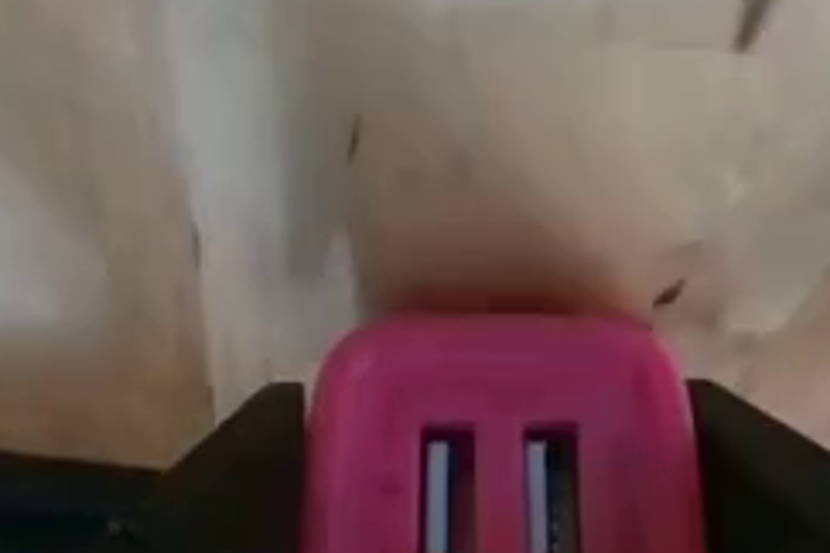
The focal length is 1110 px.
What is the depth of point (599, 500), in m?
0.09
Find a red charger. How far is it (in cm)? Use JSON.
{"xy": [503, 537], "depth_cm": 8.9}
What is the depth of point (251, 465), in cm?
8.5
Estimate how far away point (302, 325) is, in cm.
12.0
